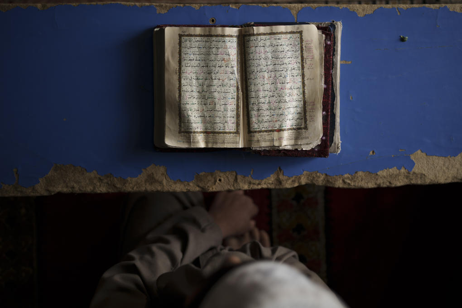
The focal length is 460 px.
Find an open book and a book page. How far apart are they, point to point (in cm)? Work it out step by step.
Open book: at (241, 87), depth ≈ 92.3 cm
Book page: at (283, 86), depth ≈ 91.8 cm
Gap in the image plane ≈ 8.4 cm
Depth gap = 92.3 - 91.8 = 0.5 cm
Total distance = √(gap in the image plane² + depth gap²) = √(8.4² + 0.5²) = 8.4 cm
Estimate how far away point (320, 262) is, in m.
1.325
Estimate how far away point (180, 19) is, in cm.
94.2
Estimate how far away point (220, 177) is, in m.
0.964
